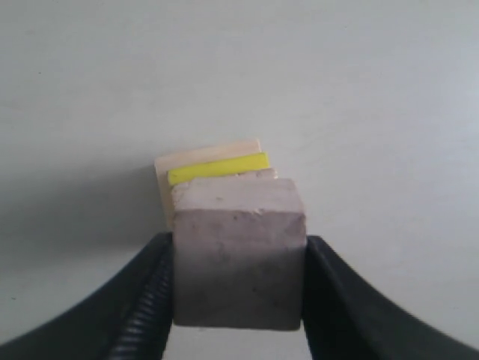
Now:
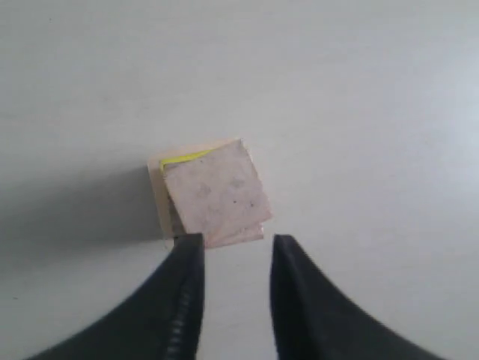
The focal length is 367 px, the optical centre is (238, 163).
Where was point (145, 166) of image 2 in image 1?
[153, 167]
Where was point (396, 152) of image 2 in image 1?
[433, 158]
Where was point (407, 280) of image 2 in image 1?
[436, 299]
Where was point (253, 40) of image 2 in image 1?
[278, 26]
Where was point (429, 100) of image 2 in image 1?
[475, 101]
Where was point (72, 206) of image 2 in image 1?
[76, 205]
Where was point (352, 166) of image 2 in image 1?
[382, 172]
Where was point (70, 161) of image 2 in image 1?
[74, 156]
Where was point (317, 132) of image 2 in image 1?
[345, 132]
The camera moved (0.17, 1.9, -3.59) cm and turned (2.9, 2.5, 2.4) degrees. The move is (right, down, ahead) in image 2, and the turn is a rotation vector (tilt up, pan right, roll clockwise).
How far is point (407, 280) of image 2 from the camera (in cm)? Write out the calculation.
In image 1: (436, 299)
Lens distortion: small
Corrected for the turn = (436, 299) rotated by (-2.9, -2.5, -2.4) degrees = (425, 309)
Parallax in y = 309 - 280 = 29 px
Pixels from centre = 309 - 163 = 146 px
Depth = (focal length · move down - pixels from centre · move ahead) / parallax = (367 · 1.9 - 146 · (-3.59)) / 29 = (697.3 - (-524.14)) / 29 = 1221.44 / 29 = 42.1 cm
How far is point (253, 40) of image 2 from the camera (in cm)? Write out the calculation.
In image 1: (278, 26)
Lens distortion: small
Corrected for the turn = (278, 26) rotated by (-2.9, -2.5, -2.4) degrees = (256, 46)
Parallax in y = 46 - 40 = 6 px, too small to triangulate
Estimated depth ≈ 40.9 cm
